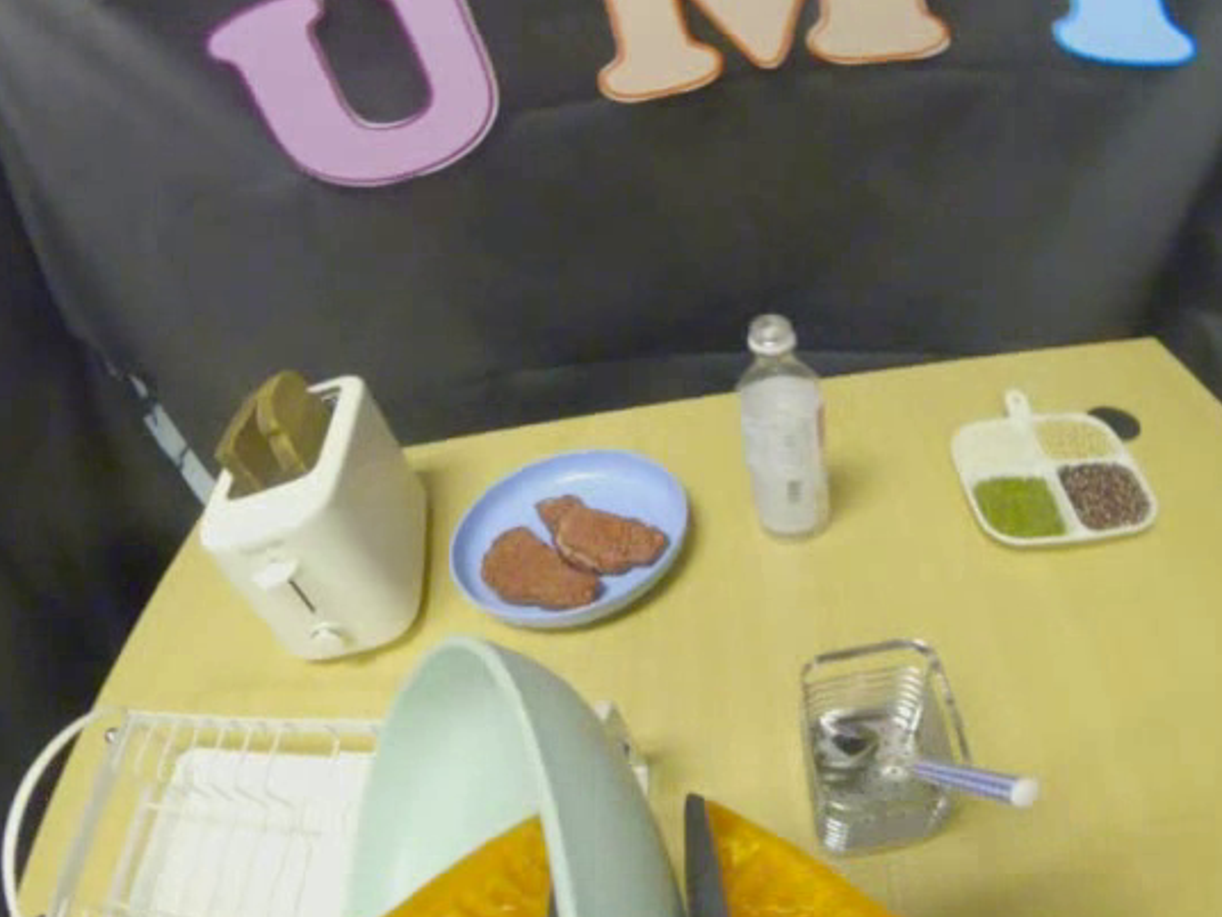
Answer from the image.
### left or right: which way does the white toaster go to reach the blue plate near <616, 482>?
right

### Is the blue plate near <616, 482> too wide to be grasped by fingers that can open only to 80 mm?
yes

